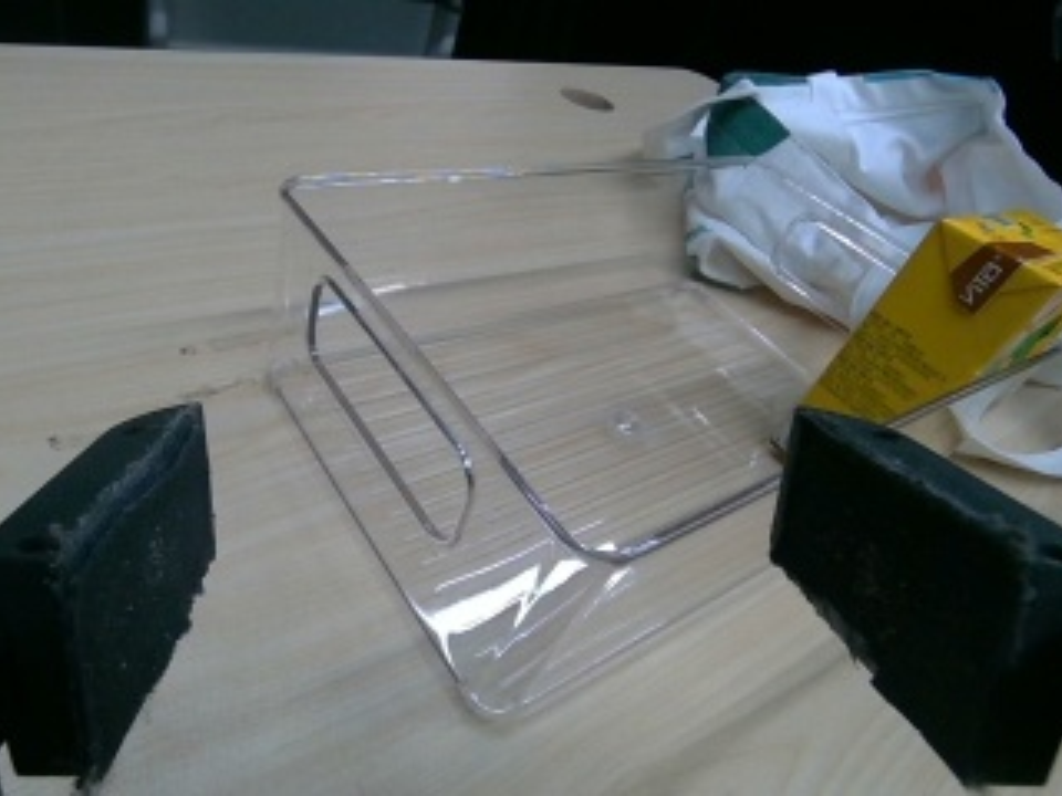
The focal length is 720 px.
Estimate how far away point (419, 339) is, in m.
0.315
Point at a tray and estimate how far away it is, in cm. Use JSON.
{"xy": [535, 396], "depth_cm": 30.4}
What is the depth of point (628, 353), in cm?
34.3
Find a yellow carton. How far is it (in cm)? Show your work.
Location: (1000, 276)
Edges: (897, 272), (1000, 366)
Apparent size = √((1000 − 897)² + (366 − 272)²) = 139 px
Real size ≈ 4.5 cm
Distance from the camera = focal length × real size / apparent size = 720 × 4.5 / 139 = 23.3 cm
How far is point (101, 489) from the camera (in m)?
0.073
